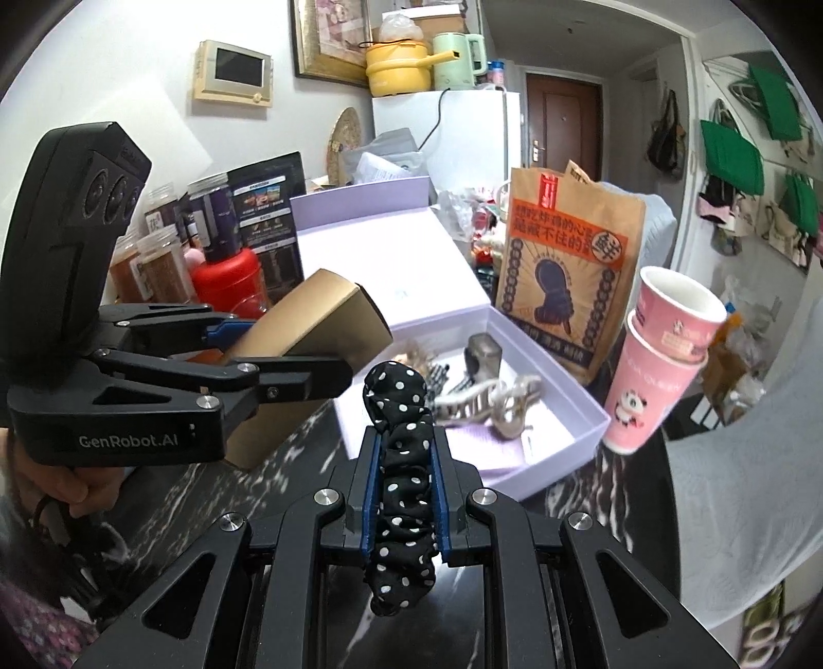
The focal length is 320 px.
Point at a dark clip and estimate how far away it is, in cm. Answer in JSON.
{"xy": [483, 355], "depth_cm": 34.2}
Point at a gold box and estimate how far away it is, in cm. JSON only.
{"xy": [319, 319], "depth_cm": 12.5}
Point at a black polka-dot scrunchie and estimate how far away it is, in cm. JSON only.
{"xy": [404, 463], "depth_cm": 10.1}
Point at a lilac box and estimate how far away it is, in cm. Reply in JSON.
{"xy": [581, 406], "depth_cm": 27.1}
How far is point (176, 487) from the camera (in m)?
0.262
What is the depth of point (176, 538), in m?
0.213
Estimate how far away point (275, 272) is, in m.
0.466
